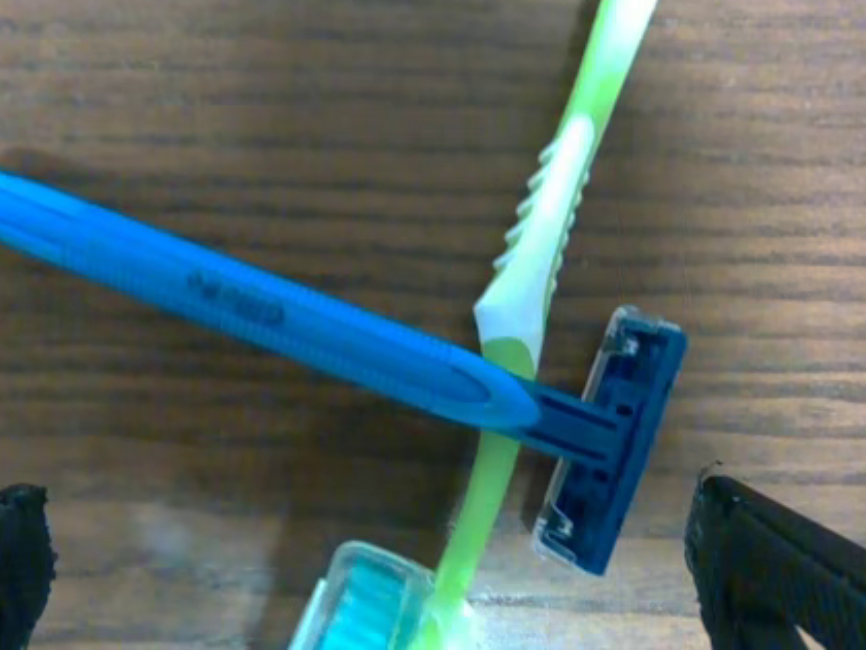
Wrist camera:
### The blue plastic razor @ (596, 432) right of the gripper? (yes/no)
Yes

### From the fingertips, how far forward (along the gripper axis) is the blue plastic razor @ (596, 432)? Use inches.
0.5 inches

